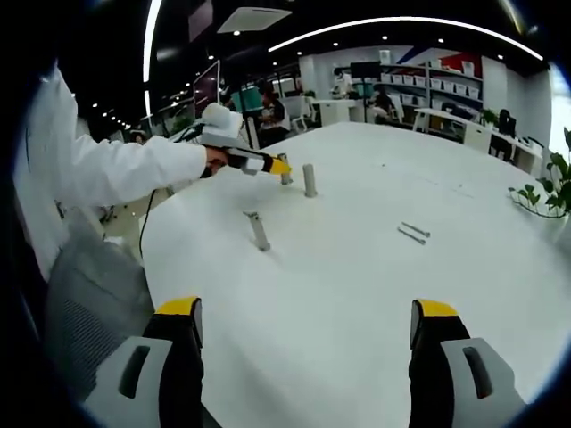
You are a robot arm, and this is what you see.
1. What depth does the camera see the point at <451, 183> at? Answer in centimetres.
~35.7 centimetres
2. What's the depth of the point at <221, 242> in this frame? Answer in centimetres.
~30.5 centimetres
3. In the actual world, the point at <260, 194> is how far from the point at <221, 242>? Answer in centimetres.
~15.7 centimetres
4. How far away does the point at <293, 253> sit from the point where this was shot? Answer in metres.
~0.267 metres
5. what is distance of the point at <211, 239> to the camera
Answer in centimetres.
~31.7 centimetres
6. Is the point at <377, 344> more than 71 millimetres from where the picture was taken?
yes
